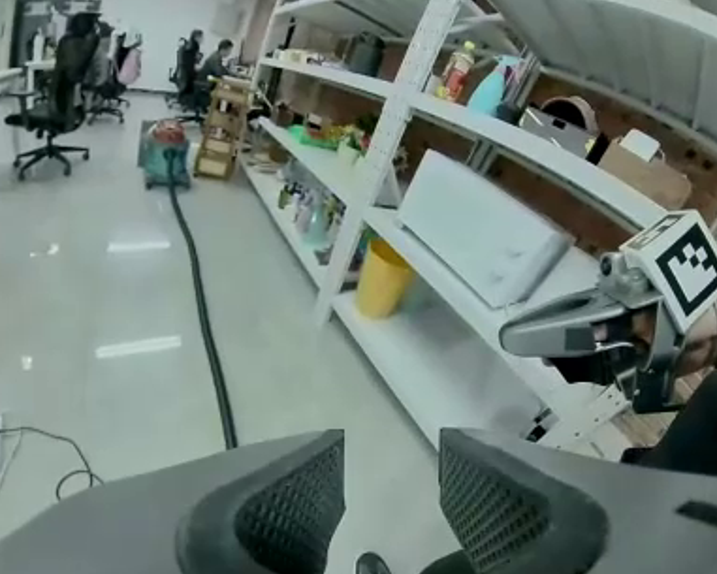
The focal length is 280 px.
distance from camera to point (273, 296): 139.9 centimeters
point (264, 245) z-depth: 172.3 centimeters
direct distance point (518, 206)–point (157, 381): 123.1 centimeters
depth gap point (326, 388) vs point (518, 206): 45.2 centimeters
point (539, 59) vs point (625, 288) closest: point (625, 288)
point (157, 381) depth: 86.7 centimeters
point (264, 245) → point (625, 288) length: 176.0 centimeters
